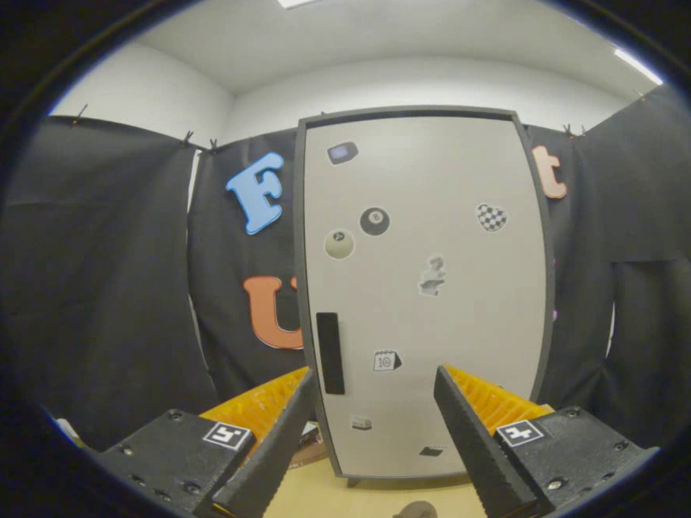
(1) Compute the depth of the point at x=482, y=116 in camera coordinates.
Solution: Roughly 0.328 m from the viewpoint.
(2) Tell me the distance from the viewpoint to the point at x=468, y=185.
Solution: That's 0.330 m.
(3) What depth does the camera see the point at x=395, y=137 at?
Solution: Close to 0.363 m.
(4) how far apart the point at x=395, y=137 and the point at x=201, y=299
Solution: Looks like 1.019 m.
(5) So how far is the point at x=482, y=116 from the point at x=468, y=185?
Solution: Around 0.167 m, point to point.
(6) Which of these is closer to the viewer: the point at x=201, y=299 or the point at x=273, y=97?
Solution: The point at x=201, y=299 is closer.
